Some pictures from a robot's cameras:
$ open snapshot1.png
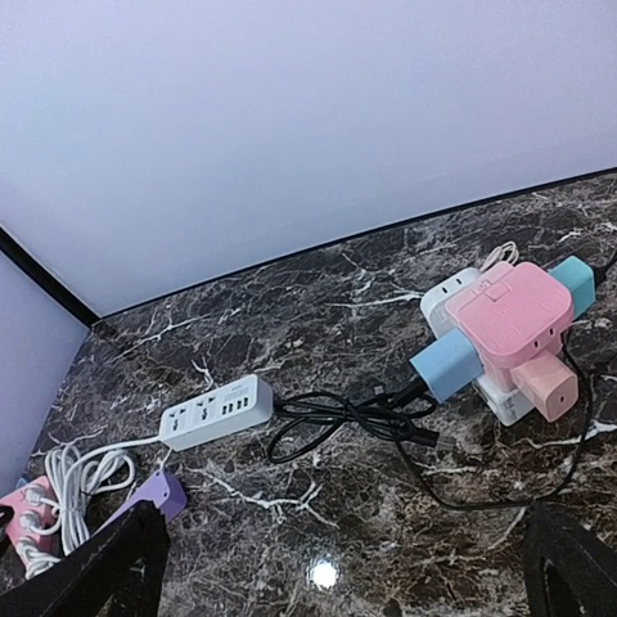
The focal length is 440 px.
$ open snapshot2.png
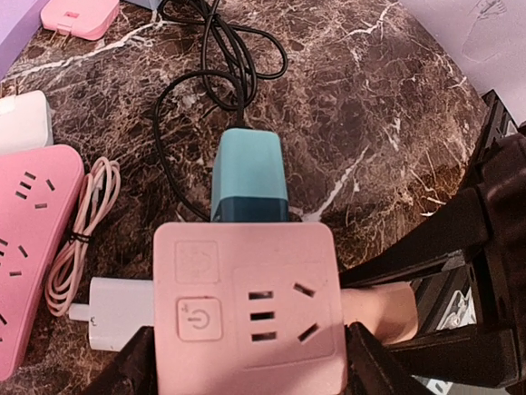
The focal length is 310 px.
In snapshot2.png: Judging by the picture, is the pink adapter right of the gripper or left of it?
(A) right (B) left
B
